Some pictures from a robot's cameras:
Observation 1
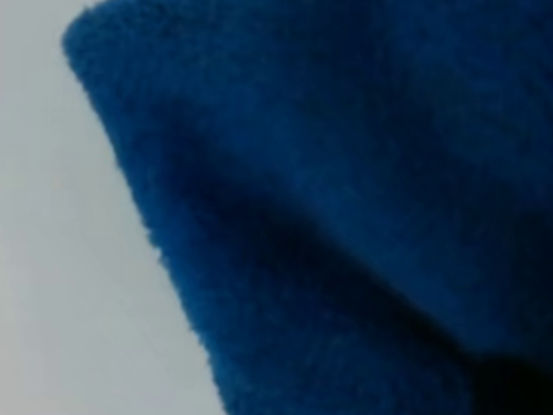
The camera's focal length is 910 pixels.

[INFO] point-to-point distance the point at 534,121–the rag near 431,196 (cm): 1.6
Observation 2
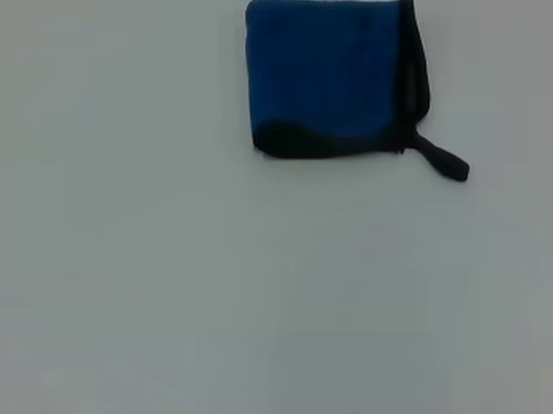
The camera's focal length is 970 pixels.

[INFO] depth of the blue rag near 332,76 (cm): 60.6
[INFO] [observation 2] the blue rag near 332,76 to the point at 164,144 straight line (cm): 11.1
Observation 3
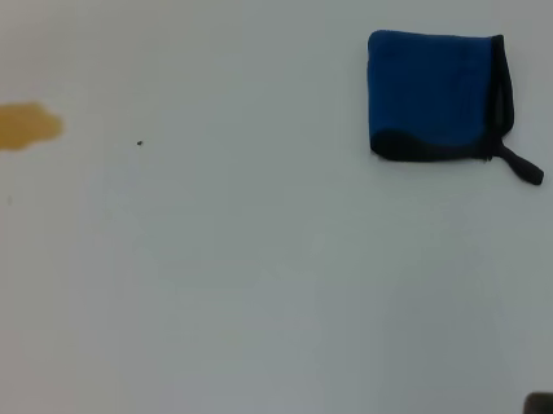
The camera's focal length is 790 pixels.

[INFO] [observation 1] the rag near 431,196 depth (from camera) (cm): 12.2
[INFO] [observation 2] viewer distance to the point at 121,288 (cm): 53.1
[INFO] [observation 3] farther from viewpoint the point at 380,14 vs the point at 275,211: point at 380,14
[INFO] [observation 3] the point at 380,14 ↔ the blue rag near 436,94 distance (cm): 10.9
